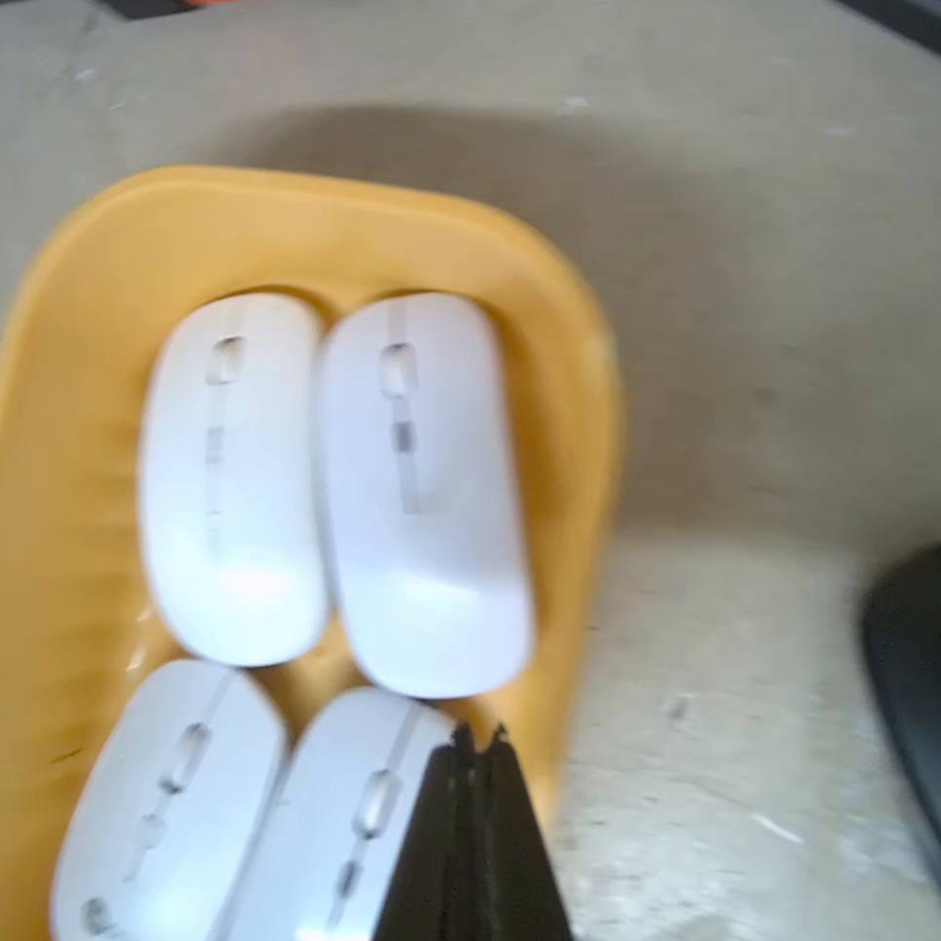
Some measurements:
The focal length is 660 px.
Edge to edge, the white mice seen at (432, 577) spans 55 mm.
The photo places the yellow bin at a depth of 200 mm.
